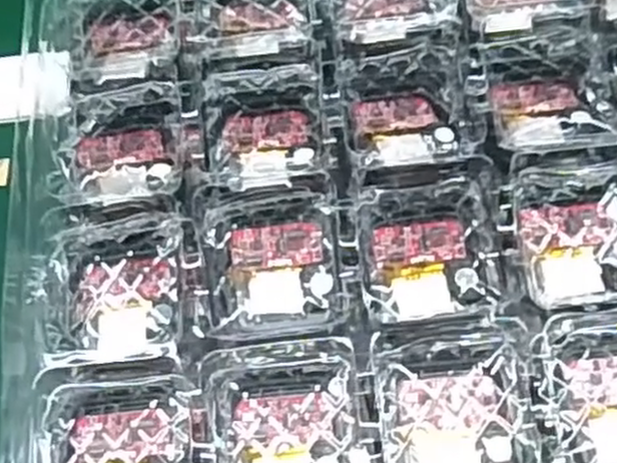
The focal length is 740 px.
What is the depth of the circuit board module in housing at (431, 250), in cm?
23.7
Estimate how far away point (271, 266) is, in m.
0.231
